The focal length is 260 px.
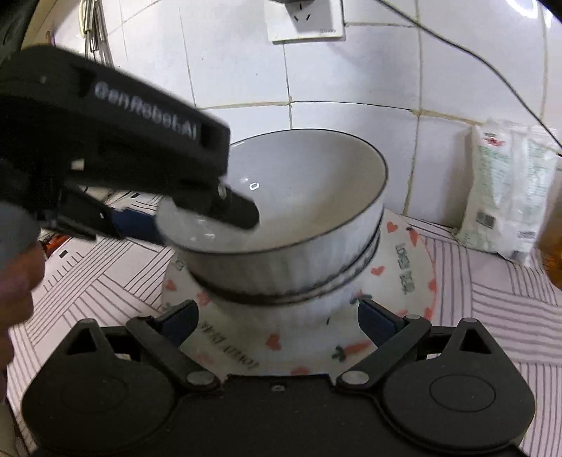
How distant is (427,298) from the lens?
0.553 ft

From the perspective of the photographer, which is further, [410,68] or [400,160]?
[400,160]

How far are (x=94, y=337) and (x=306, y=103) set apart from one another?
318mm

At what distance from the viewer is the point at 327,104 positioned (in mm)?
278

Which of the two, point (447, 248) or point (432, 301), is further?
point (447, 248)

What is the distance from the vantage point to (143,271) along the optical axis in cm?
28.1

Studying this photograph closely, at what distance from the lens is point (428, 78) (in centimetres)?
19.9

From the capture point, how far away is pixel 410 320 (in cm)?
8.8

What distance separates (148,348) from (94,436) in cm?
3.8

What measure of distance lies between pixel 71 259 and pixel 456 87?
54.5 cm

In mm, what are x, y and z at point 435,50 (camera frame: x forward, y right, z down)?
(174, 162, -202)

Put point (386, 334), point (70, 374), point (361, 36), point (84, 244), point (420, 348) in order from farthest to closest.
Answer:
point (84, 244), point (361, 36), point (386, 334), point (420, 348), point (70, 374)

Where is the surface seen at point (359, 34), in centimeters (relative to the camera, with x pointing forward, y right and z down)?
(20.1, 8.8, -22.7)

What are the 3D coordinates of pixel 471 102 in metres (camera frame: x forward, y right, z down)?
(0.190, 0.207, -0.155)

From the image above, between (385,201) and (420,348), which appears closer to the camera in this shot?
(420,348)

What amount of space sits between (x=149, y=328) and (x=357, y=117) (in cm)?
29.8

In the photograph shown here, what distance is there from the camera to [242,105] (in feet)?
1.083

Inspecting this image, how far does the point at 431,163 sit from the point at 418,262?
144mm

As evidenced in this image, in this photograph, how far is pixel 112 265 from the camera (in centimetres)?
29.5

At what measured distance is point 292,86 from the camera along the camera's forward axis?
28.0 cm

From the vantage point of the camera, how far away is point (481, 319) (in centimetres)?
18.3

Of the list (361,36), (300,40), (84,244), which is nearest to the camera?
(361,36)

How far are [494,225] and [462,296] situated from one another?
9.0 cm
